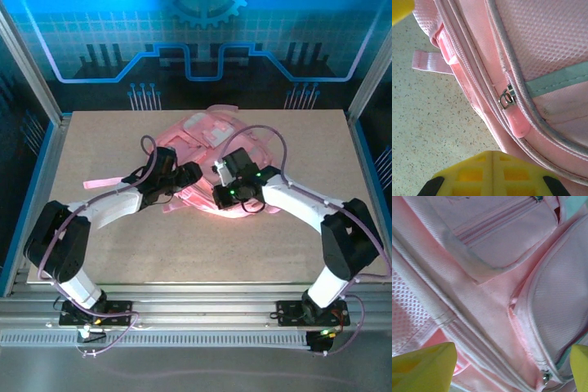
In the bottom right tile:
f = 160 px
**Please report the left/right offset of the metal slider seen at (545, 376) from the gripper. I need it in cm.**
Right 3.1cm

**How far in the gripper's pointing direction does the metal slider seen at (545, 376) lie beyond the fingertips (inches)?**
About 1.2in

